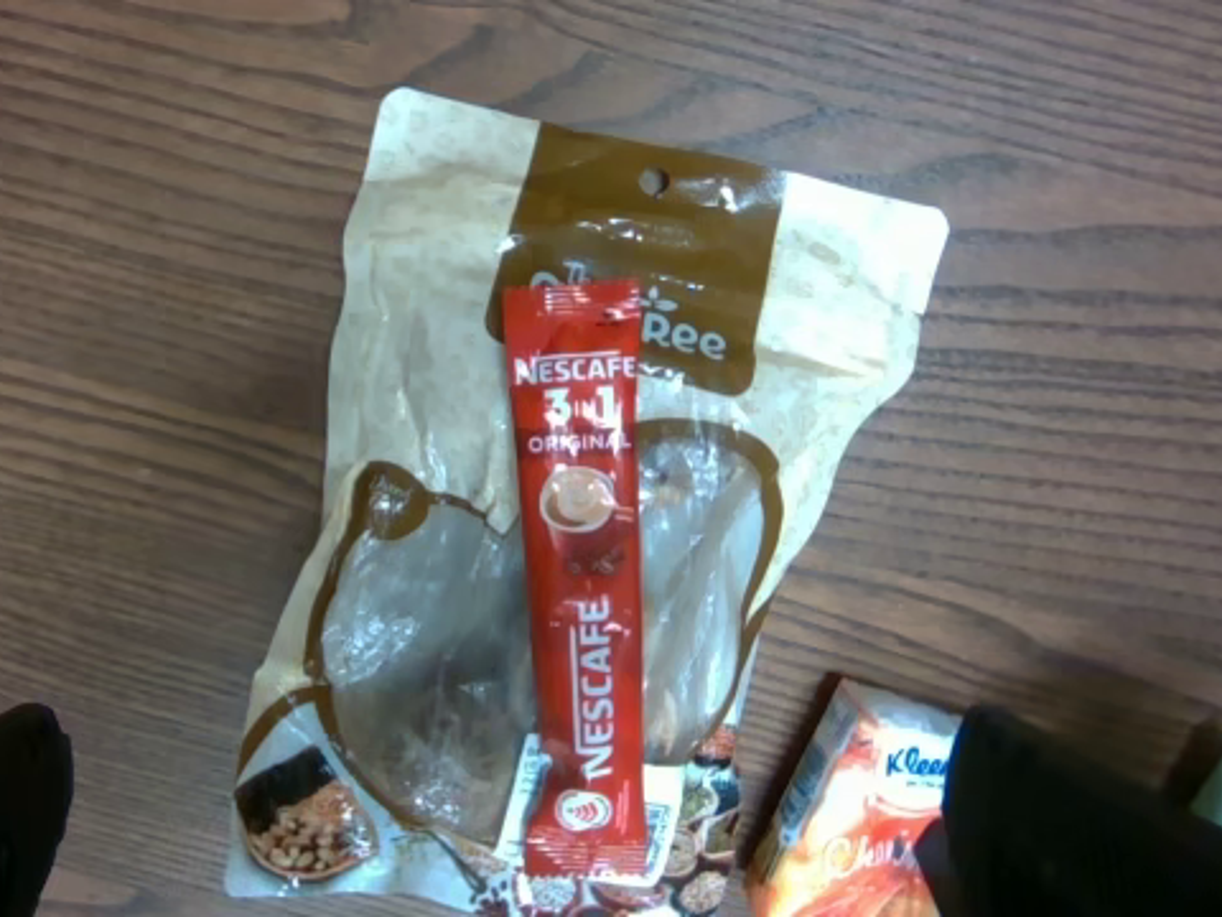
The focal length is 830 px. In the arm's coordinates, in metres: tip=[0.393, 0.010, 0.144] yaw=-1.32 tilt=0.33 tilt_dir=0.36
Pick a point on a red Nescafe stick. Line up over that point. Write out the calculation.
Red Nescafe stick: pixel (568, 322)
Going straight down, the gripper lands at: (507, 529)
Offset right in the image ≈ 0.014 m
Offset up in the image ≈ 0.052 m
Image right, in the arm's axes = (cos(yaw), sin(yaw)) = (cos(-1.32), sin(-1.32)) = (0.248, -0.969)
Image up, in the arm's axes = (-sin(yaw), cos(yaw)) = (0.969, 0.248)
Move = offset right × image right + offset up × image up = 0.014 × (0.248, -0.969) + 0.052 × (0.969, 0.248) = (0.054, -0.001) m
Goal = tip + move = (0.393, 0.010) + (0.054, -0.001) = (0.447, 0.009) m
Distance to move = √(0.054² + (-0.001)²) = 0.054 m
Lined up before moving (within 0.02 m)? 0.054 ≥ 0.02, so no
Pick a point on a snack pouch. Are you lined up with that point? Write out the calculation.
Snack pouch: pixel (777, 263)
Going straight down, the gripper lands at: (507, 529)
Offset right in the image ≈ 0.070 m
Offset up in the image ≈ 0.070 m
Image right, in the arm's axes = (cos(yaw), sin(yaw)) = (cos(-1.32), sin(-1.32)) = (0.248, -0.969)
Image up, in the arm's axes = (-sin(yaw), cos(yaw)) = (0.969, 0.248)
Move = offset right × image right + offset up × image up = 0.070 × (0.248, -0.969) + 0.070 × (0.969, 0.248) = (0.085, -0.050) m
Goal = tip + move = (0.393, 0.010) + (0.085, -0.050) = (0.478, -0.040) m
Distance to move = √(0.085² + (-0.050)²) = 0.099 m
Lined up (within 0.02 m)? 0.099 ≥ 0.02, so no
